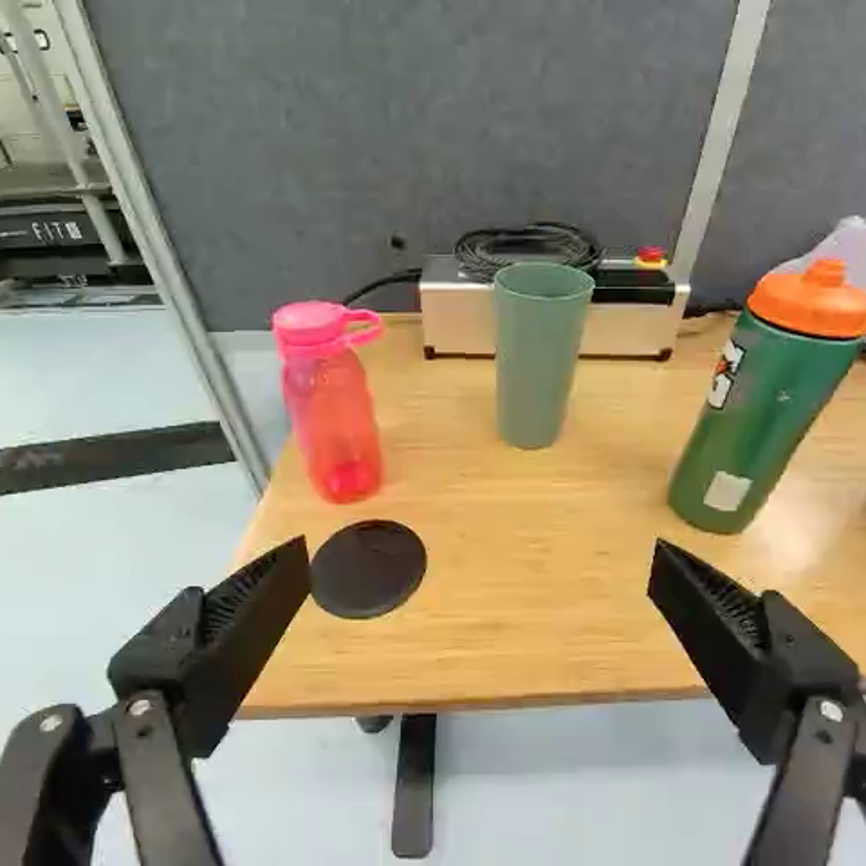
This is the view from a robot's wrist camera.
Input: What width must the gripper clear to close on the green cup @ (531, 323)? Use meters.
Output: 0.071
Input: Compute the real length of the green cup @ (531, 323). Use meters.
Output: 0.177
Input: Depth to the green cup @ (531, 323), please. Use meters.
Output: 0.354
